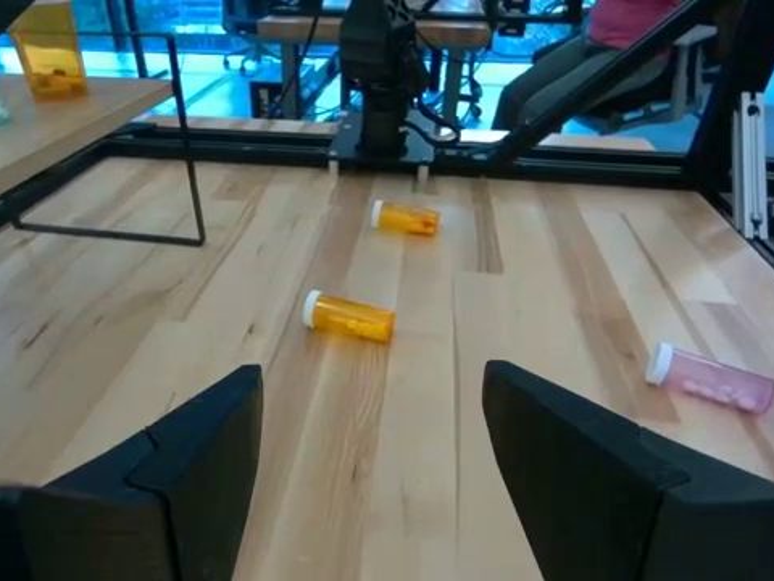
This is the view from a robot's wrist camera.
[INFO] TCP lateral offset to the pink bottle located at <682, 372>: right 21 cm
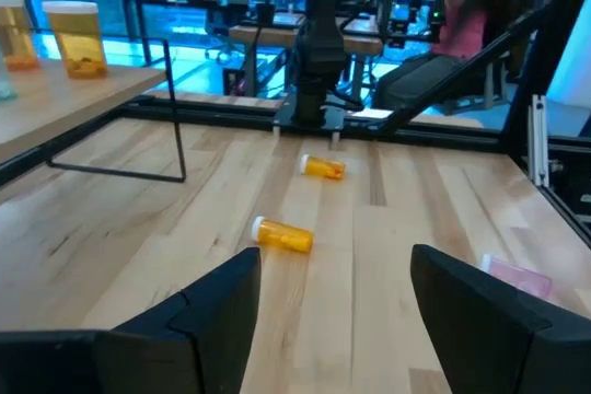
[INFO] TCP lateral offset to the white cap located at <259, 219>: left 6 cm
